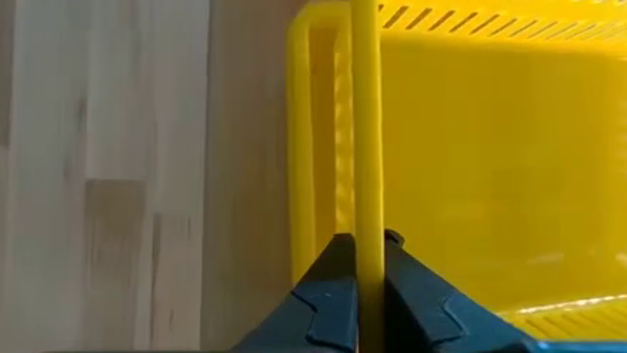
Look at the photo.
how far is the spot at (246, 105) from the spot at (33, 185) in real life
about 0.151 meters

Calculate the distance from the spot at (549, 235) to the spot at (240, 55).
about 0.240 meters

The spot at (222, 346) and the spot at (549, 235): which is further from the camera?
the spot at (222, 346)

